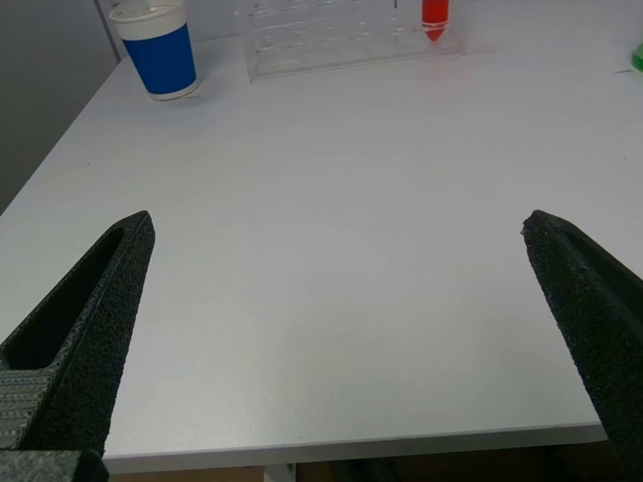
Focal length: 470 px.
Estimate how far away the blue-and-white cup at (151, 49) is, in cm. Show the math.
True span ≈ 6.5 cm
Opposite edges: (129, 54), (190, 42)
Span in the image = √((190 − 129)² + (54 − 42)²) = 62 px
Depth = focal length × true span / span in the image = 470 × 6.5 / 62 = 49.3 cm
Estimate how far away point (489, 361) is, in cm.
23.2
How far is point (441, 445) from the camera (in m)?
0.214
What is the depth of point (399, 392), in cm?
22.7
